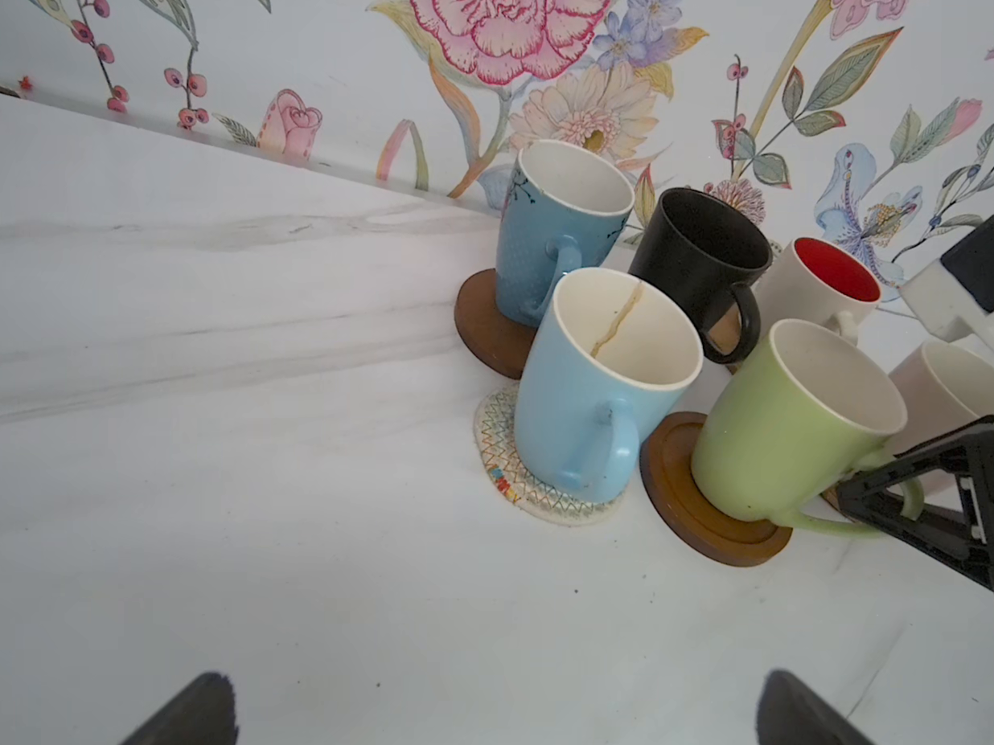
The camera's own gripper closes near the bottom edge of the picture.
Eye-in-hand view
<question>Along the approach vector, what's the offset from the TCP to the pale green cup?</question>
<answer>19.0 cm</answer>
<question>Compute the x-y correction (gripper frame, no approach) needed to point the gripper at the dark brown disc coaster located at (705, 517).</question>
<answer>Right by 13.3 cm / down by 13.1 cm</answer>
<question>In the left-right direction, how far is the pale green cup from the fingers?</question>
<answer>Right by 15.7 cm</answer>
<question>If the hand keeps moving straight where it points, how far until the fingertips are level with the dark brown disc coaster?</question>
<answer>21.4 cm</answer>
